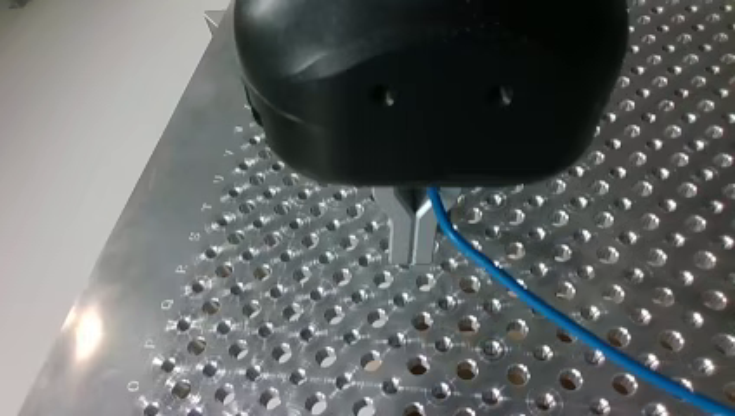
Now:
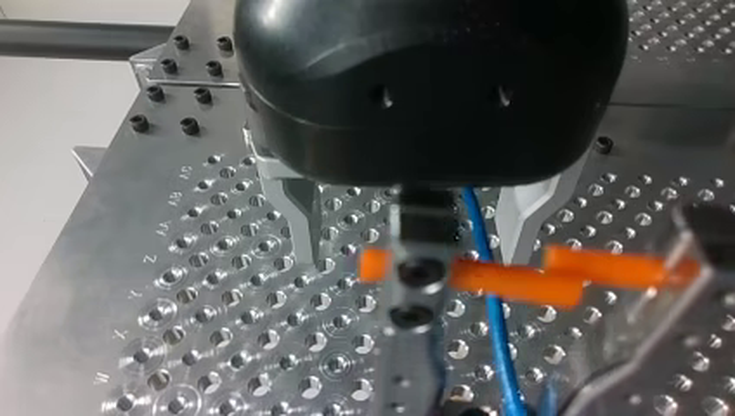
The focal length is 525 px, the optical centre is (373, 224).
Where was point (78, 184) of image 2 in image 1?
[209, 39]
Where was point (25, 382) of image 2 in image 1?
[190, 132]
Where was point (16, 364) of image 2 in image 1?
[184, 124]
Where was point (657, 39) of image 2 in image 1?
out of view
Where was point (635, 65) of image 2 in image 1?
out of view
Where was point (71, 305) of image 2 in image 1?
[215, 93]
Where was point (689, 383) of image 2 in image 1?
[654, 117]
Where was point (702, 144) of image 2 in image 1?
out of view
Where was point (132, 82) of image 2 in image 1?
out of view
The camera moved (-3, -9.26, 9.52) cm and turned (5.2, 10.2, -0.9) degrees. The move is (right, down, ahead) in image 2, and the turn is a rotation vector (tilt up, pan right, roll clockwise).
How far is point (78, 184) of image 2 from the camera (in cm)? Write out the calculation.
In image 1: (209, 39)
Lens distortion: small
Without the rotation = (209, 39) rotated by (-5.2, -10.2, 0.9) degrees = (109, 76)
Parallax in y = 76 − 184 = -108 px
Pixels from centre = 76 − 224 = -148 px
Depth = (focal length × move down − pixels from centre × move ahead) / parallax = (525 × (-9.26) − (-148) × 9.52) / (-108) = (-4861.5 − (-1408.96)) / (-108) = -3452.54 / (-108) = 32.0 cm
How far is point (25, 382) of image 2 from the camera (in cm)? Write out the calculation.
In image 1: (190, 132)
Lens distortion: small
Without the rotation = (190, 132) rotated by (-5.2, -10.2, 0.9) degrees = (81, 171)
Parallax in y = 171 − 382 = -211 px
Pixels from centre = 171 − 224 = -53 px
Depth = (focal length × move down − pixels from centre × move ahead) / parallax = (525 × (-9.26) − (-53) × 9.52) / (-211) = (-4861.5 − (-504.56)) / (-211) = -4356.94 / (-211) = 20.6 cm
